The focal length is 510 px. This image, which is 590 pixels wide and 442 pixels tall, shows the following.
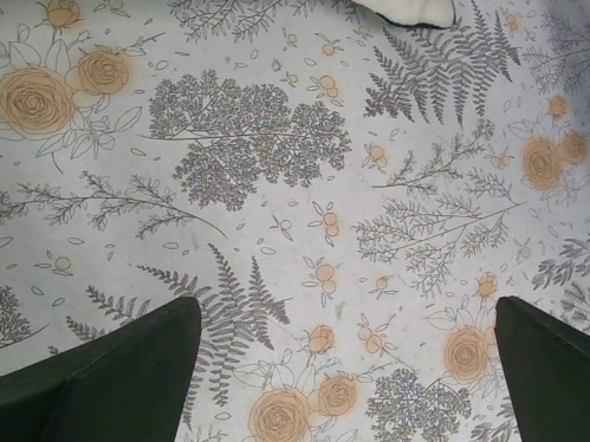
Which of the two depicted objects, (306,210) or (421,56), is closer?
(306,210)

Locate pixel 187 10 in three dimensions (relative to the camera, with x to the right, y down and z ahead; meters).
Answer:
(-0.067, -0.134, 0.336)

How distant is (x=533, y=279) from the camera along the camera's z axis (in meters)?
0.39

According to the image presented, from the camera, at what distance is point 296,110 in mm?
350

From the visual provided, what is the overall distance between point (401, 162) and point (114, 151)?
191 millimetres

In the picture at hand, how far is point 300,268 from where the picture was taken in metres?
0.34

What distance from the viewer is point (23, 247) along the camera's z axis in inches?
11.69

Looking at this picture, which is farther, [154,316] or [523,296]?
[523,296]

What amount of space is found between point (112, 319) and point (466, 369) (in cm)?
24.7

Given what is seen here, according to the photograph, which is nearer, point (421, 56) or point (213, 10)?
point (213, 10)

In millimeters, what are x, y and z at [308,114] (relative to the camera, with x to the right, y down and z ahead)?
(10, -73, 352)

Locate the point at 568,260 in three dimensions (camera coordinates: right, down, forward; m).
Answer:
(0.231, 0.033, 0.404)

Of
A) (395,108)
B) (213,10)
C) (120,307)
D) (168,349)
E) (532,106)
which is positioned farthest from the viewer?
(532,106)

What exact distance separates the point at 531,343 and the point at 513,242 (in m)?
0.30

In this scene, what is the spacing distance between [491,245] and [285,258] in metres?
0.17

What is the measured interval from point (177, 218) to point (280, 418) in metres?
0.14

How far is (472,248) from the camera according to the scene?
1.241 feet

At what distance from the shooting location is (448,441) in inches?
14.01

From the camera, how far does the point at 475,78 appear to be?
395mm

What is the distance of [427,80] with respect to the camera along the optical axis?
382 millimetres

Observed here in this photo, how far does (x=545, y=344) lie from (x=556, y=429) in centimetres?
1.8

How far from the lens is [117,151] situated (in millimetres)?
316

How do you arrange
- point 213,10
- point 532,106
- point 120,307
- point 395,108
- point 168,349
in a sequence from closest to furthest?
point 168,349
point 120,307
point 213,10
point 395,108
point 532,106
